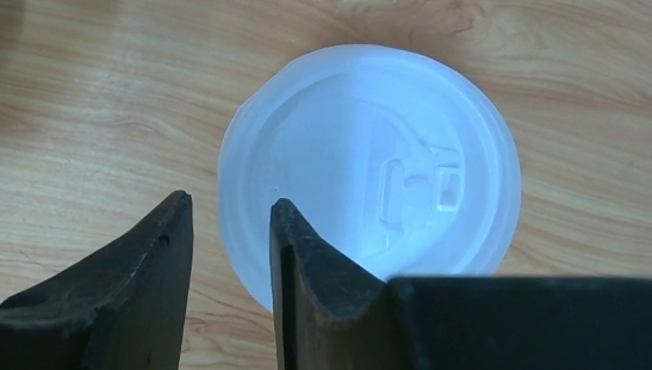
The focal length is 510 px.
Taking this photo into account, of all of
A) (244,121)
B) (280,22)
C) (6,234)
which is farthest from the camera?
(6,234)

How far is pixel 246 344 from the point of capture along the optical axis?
220mm

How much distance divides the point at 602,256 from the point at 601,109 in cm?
5.8

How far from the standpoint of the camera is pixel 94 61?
174 mm

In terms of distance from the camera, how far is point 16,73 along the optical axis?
173mm

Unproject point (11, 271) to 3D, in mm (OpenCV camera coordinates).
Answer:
(-133, 37, 202)

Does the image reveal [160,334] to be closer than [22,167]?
Yes

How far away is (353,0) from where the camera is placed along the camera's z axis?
17.4cm

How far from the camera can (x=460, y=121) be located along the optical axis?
0.164 meters

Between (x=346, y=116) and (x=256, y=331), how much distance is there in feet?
0.353

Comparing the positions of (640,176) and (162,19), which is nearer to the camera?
(162,19)

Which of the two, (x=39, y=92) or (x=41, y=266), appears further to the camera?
(x=41, y=266)

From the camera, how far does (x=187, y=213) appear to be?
0.140 meters

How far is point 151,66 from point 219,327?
0.112 metres

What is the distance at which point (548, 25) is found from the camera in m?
0.182

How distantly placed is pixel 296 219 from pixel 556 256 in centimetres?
13.4

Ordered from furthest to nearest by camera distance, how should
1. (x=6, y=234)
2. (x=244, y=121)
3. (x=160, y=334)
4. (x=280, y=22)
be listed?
(x=6, y=234) > (x=280, y=22) > (x=244, y=121) > (x=160, y=334)

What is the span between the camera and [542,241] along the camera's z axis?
0.212 metres

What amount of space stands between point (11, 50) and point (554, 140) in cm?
20.2

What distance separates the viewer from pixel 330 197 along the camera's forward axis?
0.168 meters

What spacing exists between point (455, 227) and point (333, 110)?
2.25 inches

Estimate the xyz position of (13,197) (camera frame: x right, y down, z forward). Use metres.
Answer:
(-0.125, 0.006, 0.190)

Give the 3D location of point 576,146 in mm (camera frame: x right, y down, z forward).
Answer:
(89, -15, 199)
